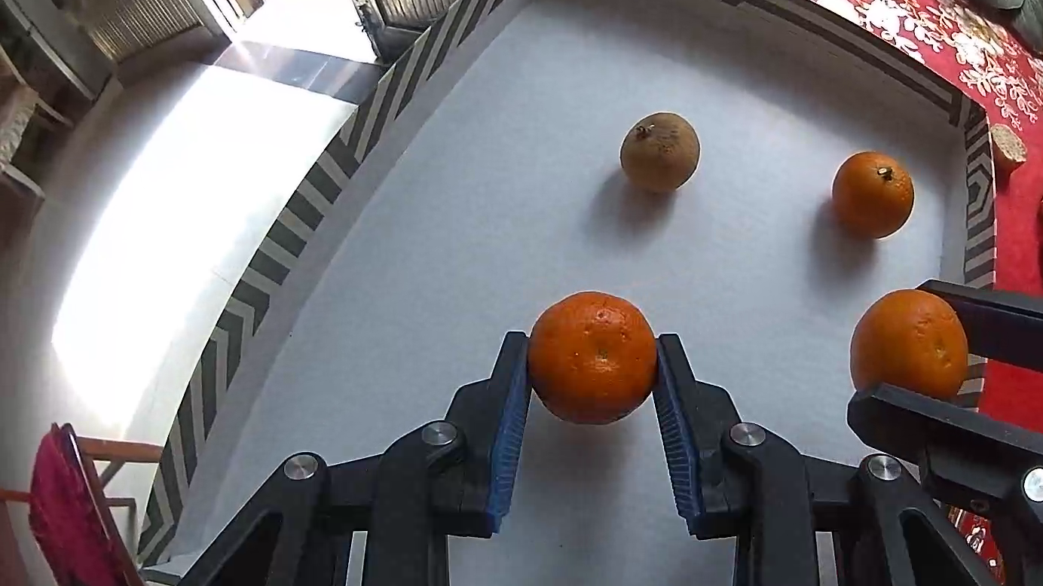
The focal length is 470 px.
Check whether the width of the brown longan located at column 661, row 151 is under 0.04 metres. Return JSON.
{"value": true}
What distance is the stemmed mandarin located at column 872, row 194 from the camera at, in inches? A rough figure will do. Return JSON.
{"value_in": 5}
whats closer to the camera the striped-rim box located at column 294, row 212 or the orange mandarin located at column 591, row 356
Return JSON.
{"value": "orange mandarin"}
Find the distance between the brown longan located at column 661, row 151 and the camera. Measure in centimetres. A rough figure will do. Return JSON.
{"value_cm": 15}
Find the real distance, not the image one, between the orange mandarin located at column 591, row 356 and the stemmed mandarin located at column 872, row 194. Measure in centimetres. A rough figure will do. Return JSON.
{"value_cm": 11}
